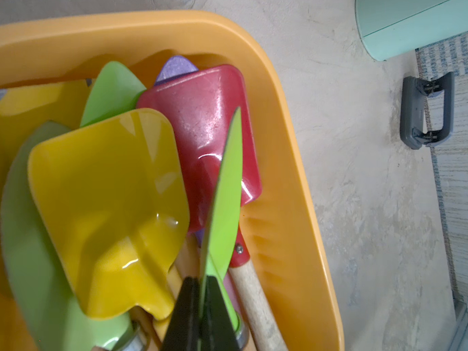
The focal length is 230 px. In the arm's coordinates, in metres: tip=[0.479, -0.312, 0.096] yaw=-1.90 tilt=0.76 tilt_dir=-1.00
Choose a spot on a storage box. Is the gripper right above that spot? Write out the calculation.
Storage box: pixel (299, 186)
Where the gripper would land: (149, 247)
Gap right in the image ≈ 0.074 m
Gap up in the image ≈ 0.039 m
Image right, in the arm's axes = (cos(yaw), sin(yaw)) = (cos(-1.90), sin(-1.90)) = (-0.323, -0.946)
Image up, in the arm's axes = (-sin(yaw), cos(yaw)) = (0.946, -0.323)
Move = gap right · image right + gap up · image up = 0.074 · (-0.323, -0.946) + 0.039 · (0.946, -0.323) = (0.013, -0.083) m
Target = tip + move = (0.479, -0.312) + (0.013, -0.083) = (0.492, -0.395) m
Length of the move = √(0.013² + (-0.083)²) = 0.084 m
Lined up (within 0.02 m)? 0.084 ≥ 0.02, so no
